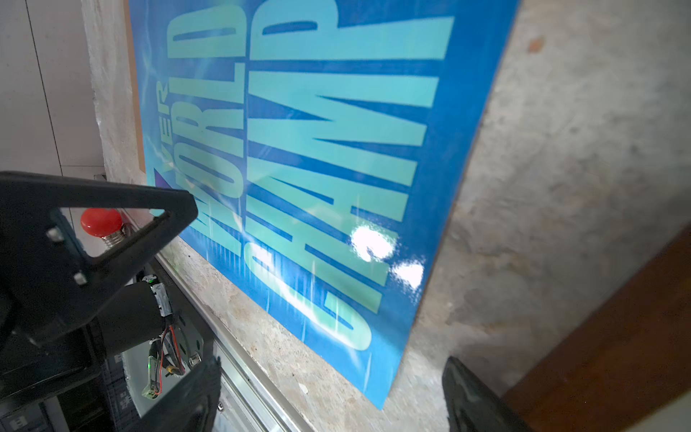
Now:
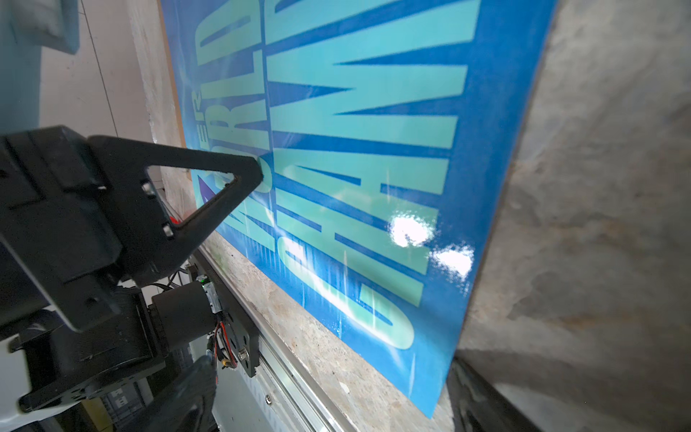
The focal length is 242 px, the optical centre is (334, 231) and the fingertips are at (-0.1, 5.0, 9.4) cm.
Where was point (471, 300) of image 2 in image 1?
[419, 308]
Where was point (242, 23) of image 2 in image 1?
[226, 32]
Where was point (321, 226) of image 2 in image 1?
[292, 236]
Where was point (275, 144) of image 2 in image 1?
[250, 154]
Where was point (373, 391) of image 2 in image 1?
[330, 390]
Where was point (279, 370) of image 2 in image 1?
[234, 374]
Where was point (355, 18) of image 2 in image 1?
[339, 63]
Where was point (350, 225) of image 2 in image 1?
[320, 238]
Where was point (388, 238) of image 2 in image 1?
[355, 253]
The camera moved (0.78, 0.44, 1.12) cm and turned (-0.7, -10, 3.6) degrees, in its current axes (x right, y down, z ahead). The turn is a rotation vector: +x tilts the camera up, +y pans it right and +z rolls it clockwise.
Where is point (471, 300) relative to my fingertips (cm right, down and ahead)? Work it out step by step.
Same point in image 1: (419, 308)
Lens distortion: small
With the camera's turn undone = (419, 308) rotated by (0.7, 10, -3.6) degrees = (475, 304)
Shift in x = 475 − 471 = 4 px, too small to triangulate
Depth by eye ≈ 8.4 cm
Right of the camera ≈ 4.8 cm
Down from the camera ≈ 2.2 cm
From the fingertips = (right, down, depth) − fingertips = (4.8, 2.2, 8.4) − (-0.1, 5.0, 9.4) = (4.9, -2.8, -1.0) cm
Between the fingers? no
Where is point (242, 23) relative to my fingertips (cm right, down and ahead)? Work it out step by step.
Same point in image 1: (226, 32)
Lens distortion: small
With the camera's turn undone = (226, 32) rotated by (0.7, 10, -3.6) degrees = (261, 45)
Shift in y = 45 − 23 = 22 px
Pixels from centre = 45 − 231 = -186 px
Depth = (focal length × move down − pixels from centre × move ahead) ÷ shift = (242 × 0.44 − (-186) × 1.12) ÷ 22 = (106.48 − (-208.32)) ÷ 22 = 314.8 ÷ 22 = 14.3 cm
Right of the camera ≈ -5.4 cm
Down from the camera ≈ -11.5 cm
From the fingertips = (right, down, depth) − fingertips = (-5.4, -11.5, 14.3) − (-0.1, 5.0, 9.4) = (-5.3, -16.5, 4.9) cm
Between the fingers? no
